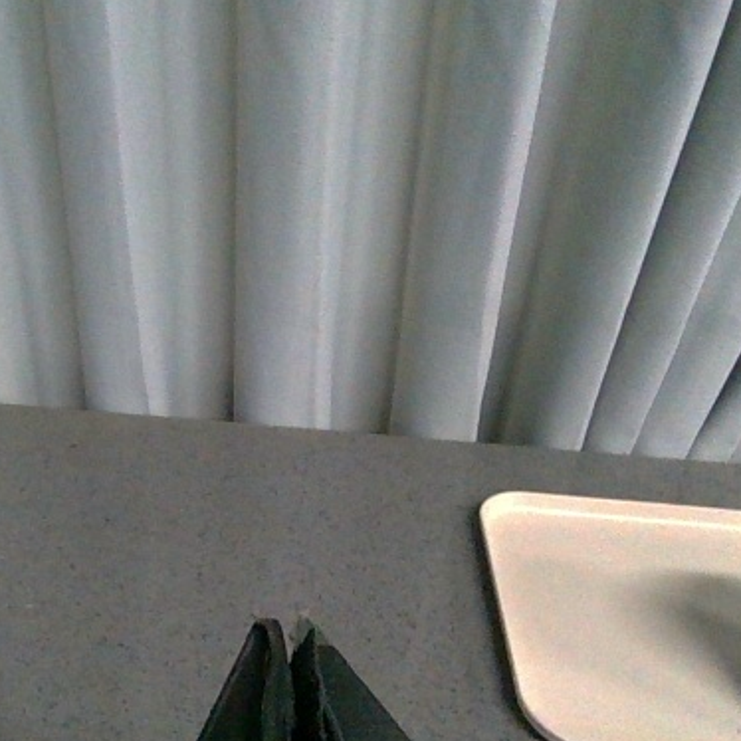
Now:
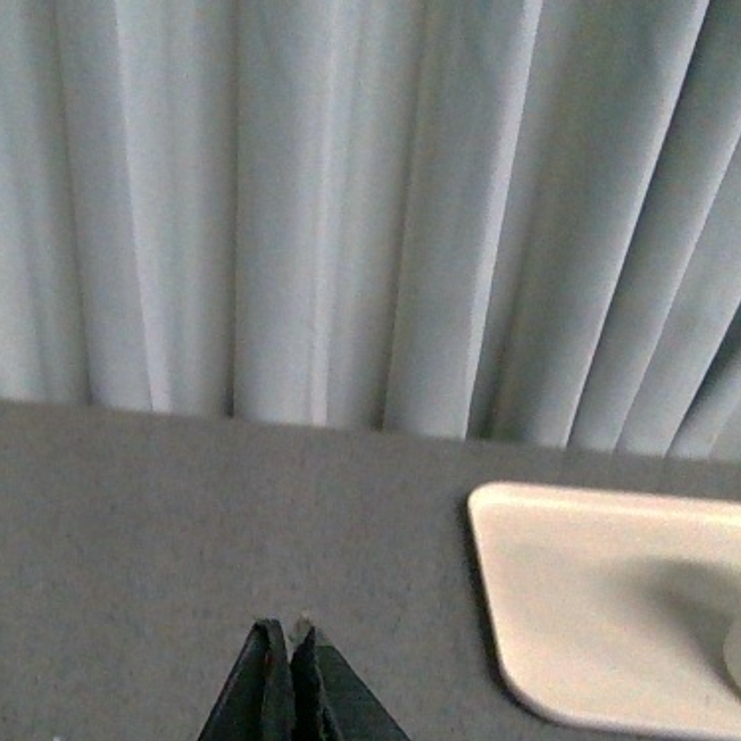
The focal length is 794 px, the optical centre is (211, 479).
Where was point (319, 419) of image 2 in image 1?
[323, 423]
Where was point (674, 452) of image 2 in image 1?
[695, 455]
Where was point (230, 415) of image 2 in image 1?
[230, 419]
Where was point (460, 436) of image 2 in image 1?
[470, 441]
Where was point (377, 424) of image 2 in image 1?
[383, 430]
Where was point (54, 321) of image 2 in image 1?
[46, 323]
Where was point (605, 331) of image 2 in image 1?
[623, 331]
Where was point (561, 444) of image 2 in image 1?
[576, 449]
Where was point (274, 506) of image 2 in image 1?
[276, 517]
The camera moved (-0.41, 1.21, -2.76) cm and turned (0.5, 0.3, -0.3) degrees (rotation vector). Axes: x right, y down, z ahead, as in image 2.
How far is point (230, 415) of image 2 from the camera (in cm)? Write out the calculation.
In image 1: (230, 419)
Lens distortion: small
Corrected for the turn = (230, 419) rotated by (-0.5, -0.3, 0.3) degrees = (226, 426)
Shift in y = 426 - 415 = 11 px
Pixels from centre = 426 - 479 = -53 px
Depth = (focal length * move down - pixels from centre * move ahead) / shift = (794 * 1.21 - (-53) * (-2.76)) / 11 = (960.74 - 146.28) / 11 = 814.46 / 11 = 74.0 cm
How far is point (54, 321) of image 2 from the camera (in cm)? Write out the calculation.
In image 1: (46, 323)
Lens distortion: small
Corrected for the turn = (46, 323) rotated by (-0.5, -0.3, 0.3) degrees = (43, 329)
Shift in x = 43 - 54 = -11 px
Pixels from centre = 43 - 211 = -168 px
Depth = (focal length * move right - pixels from centre * move ahead) / shift = (794 * (-0.41) - (-168) * (-2.76)) / (-11) = (-325.54 - 463.68) / (-11) = -789.22 / (-11) = 71.7 cm
